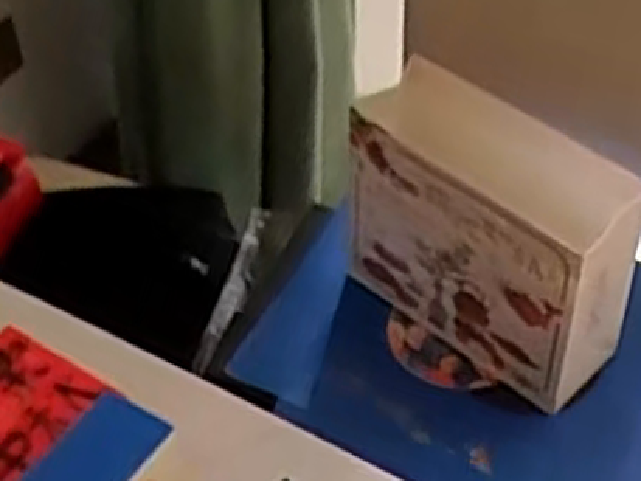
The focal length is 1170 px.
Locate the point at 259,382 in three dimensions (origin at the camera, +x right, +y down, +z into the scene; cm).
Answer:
(-5.6, 13.3, 108.8)

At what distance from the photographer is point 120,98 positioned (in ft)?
5.740

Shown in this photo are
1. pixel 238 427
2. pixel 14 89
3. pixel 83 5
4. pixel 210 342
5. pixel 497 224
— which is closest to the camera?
pixel 238 427

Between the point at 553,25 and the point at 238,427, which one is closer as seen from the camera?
the point at 238,427

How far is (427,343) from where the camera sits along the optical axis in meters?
1.132

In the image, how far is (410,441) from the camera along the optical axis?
3.422ft

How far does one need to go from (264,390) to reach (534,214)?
312 millimetres

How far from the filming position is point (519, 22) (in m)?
1.334

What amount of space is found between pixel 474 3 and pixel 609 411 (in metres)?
0.493

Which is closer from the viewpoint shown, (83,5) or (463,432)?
(463,432)

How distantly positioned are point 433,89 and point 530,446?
0.332 m

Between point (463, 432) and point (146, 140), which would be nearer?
point (463, 432)

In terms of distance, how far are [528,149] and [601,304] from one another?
15.5 centimetres

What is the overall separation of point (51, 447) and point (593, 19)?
0.925 metres

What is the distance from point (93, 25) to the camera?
5.662 feet

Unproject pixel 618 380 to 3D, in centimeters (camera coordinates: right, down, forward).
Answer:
(27.8, 13.1, 108.9)

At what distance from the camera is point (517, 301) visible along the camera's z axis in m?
1.007

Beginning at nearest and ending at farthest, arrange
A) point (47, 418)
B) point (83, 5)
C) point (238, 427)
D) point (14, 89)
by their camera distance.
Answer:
1. point (47, 418)
2. point (238, 427)
3. point (83, 5)
4. point (14, 89)

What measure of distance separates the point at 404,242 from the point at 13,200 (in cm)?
47.4

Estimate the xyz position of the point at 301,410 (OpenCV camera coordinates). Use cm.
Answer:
(-1.7, 15.7, 107.4)

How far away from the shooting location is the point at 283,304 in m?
1.188

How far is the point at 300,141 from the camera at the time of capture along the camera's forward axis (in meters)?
1.597

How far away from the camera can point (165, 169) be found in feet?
5.733
